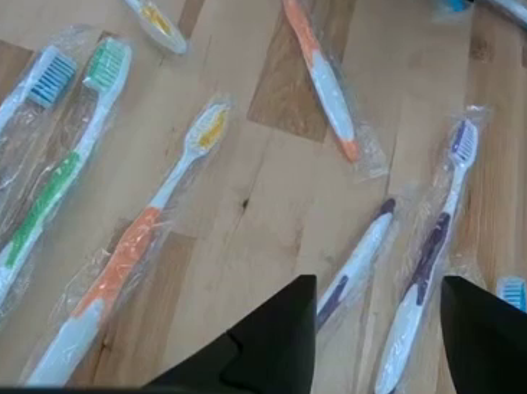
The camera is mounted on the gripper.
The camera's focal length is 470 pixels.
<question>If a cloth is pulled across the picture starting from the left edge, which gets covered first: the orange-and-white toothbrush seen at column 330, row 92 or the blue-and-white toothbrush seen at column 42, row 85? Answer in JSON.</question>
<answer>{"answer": "the blue-and-white toothbrush"}</answer>
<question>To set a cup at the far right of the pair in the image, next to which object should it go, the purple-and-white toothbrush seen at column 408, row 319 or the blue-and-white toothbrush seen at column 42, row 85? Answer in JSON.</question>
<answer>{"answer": "the purple-and-white toothbrush"}</answer>
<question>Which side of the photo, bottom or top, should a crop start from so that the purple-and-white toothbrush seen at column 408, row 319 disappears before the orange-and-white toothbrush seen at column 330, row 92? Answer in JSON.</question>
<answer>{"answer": "bottom"}</answer>
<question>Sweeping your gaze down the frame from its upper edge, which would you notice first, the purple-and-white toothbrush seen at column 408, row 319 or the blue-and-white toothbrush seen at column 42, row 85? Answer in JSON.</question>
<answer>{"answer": "the blue-and-white toothbrush"}</answer>
